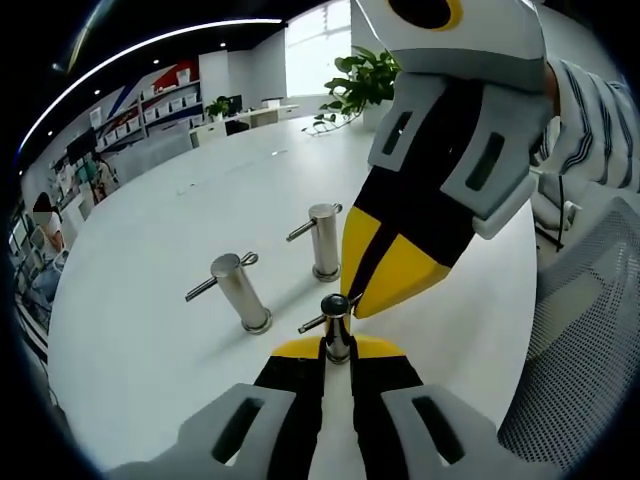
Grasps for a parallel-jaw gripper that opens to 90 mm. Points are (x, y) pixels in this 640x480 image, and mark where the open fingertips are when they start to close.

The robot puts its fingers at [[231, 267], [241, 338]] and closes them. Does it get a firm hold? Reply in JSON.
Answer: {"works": true}

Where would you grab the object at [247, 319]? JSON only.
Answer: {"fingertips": [[180, 319], [298, 285]]}

